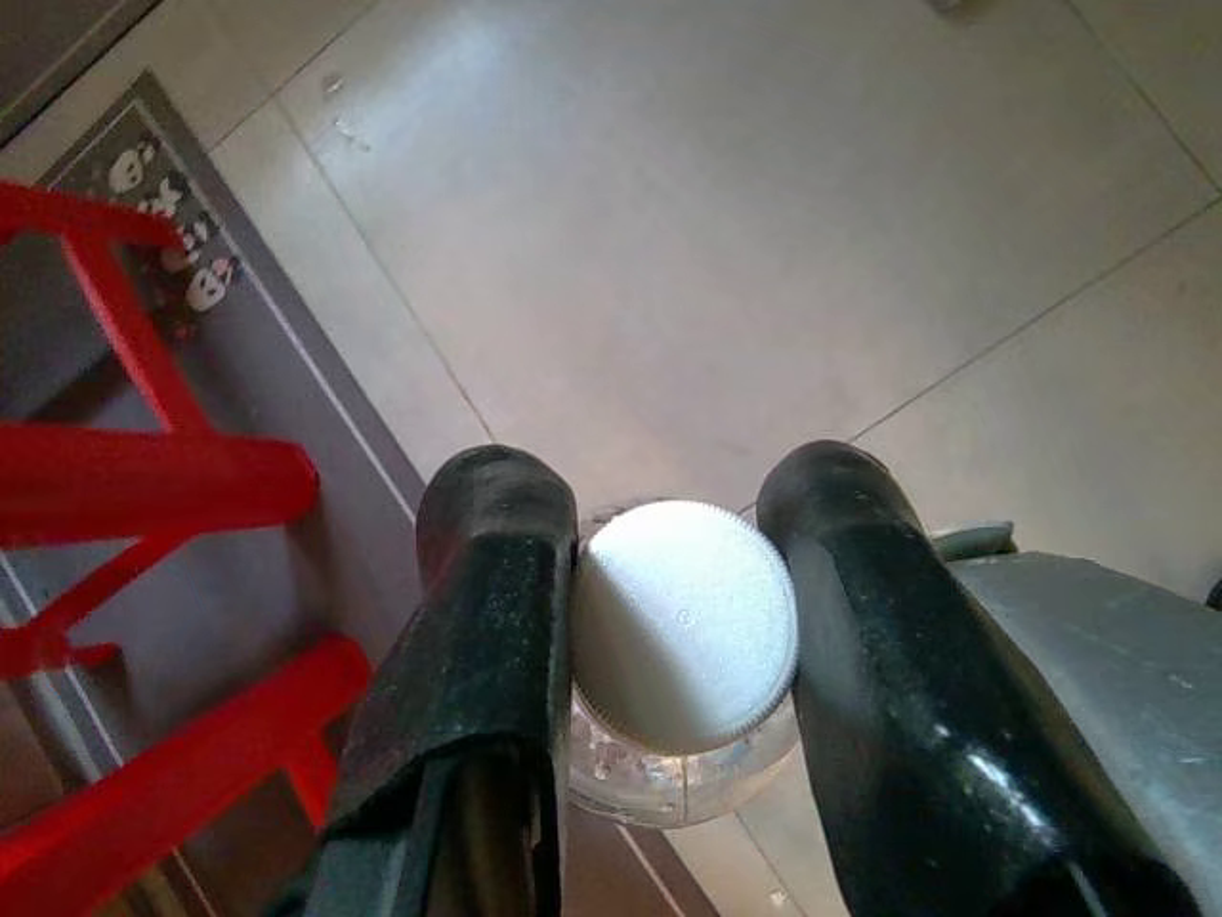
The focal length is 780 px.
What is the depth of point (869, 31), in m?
0.630
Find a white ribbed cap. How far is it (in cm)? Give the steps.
Location: (684, 616)
Opposite edges: (683, 501), (683, 753)
Size in the image = 753 - 501 = 252 px
Real size ≈ 2.7 cm
Depth = focal length * real size / size in the image = 780 * 2.7 / 252 = 8.4 cm
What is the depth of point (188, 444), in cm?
65.9
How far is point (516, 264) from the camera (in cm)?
70.0
